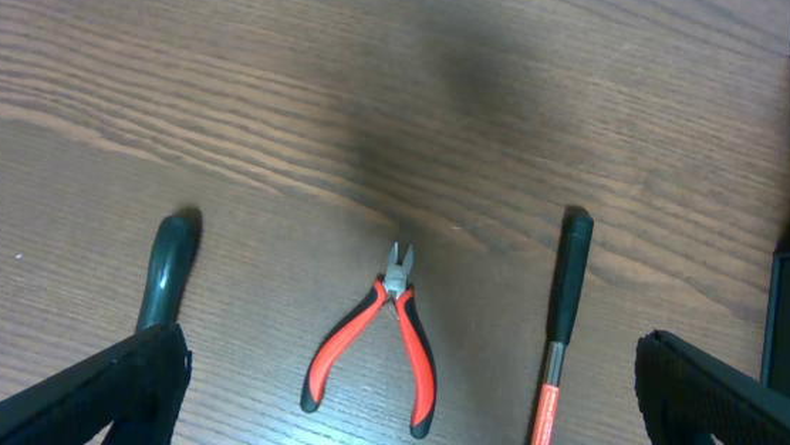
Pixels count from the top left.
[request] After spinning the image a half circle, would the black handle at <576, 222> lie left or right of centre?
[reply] left
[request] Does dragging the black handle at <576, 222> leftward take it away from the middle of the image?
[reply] no
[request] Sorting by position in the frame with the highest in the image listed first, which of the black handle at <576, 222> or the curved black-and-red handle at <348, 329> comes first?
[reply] the black handle
